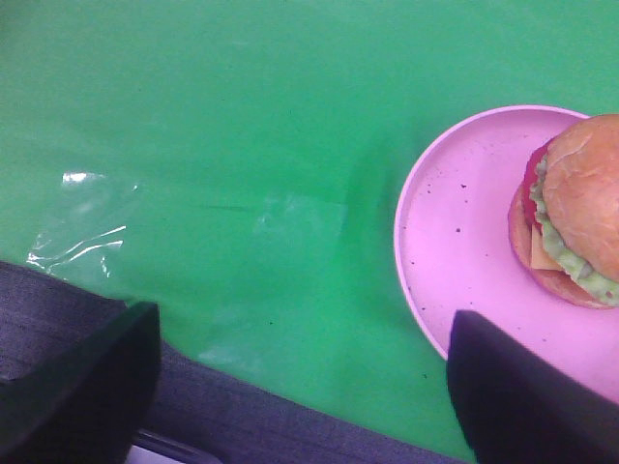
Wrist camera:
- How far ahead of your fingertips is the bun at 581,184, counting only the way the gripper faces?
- Around 16.6 cm
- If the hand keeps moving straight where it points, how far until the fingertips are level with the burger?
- Around 16.6 cm
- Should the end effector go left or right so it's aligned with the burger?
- Right
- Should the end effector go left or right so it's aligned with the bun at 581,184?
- Right
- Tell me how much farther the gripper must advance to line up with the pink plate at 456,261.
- Around 21.2 cm
